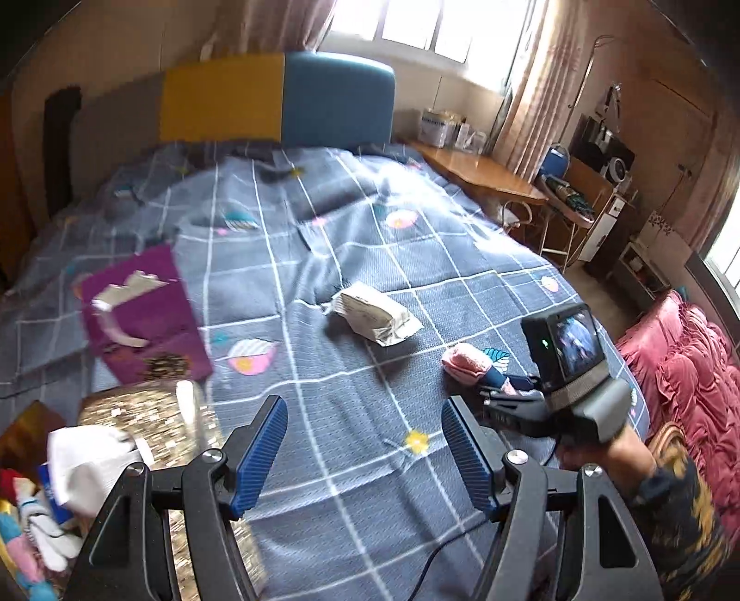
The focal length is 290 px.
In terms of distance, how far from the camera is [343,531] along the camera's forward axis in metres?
0.209

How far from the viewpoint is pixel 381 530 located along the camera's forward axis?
215mm

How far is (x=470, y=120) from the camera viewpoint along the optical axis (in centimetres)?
112.6

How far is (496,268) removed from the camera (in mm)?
527

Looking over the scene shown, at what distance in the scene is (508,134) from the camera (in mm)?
1093

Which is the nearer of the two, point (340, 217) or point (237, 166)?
point (340, 217)

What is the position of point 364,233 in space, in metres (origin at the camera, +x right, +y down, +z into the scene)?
(0.001, -0.157, 0.481)

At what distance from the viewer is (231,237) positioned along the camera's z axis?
46.0 centimetres

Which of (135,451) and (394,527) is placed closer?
(135,451)

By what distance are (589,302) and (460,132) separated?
146.5 cm

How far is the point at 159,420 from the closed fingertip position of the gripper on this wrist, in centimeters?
14.3

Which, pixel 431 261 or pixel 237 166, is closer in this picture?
pixel 431 261

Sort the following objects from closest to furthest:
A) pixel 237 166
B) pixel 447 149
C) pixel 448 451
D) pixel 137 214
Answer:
1. pixel 448 451
2. pixel 137 214
3. pixel 237 166
4. pixel 447 149

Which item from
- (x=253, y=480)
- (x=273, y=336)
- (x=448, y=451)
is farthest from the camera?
(x=273, y=336)

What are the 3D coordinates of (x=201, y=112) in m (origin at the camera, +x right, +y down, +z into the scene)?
(-0.468, -0.610, 0.550)

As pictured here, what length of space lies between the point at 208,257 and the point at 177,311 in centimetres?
25.7

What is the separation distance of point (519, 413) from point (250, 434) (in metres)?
0.219

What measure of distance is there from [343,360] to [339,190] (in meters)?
0.379

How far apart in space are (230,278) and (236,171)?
360 millimetres

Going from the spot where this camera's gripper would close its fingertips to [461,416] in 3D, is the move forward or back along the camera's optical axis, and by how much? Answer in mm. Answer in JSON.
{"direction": "back", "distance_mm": 33}

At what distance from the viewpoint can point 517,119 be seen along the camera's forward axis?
1005 millimetres

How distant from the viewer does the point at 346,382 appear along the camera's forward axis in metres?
0.317

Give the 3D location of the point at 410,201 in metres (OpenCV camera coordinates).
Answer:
(0.099, -0.253, 0.551)

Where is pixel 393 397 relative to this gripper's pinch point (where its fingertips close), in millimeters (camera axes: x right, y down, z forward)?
(34, 50, 185)

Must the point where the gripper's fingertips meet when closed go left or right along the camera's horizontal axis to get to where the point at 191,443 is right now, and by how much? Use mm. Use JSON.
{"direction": "left", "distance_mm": 113}

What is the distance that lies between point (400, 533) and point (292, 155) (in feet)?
2.723

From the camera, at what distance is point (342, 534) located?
207 mm
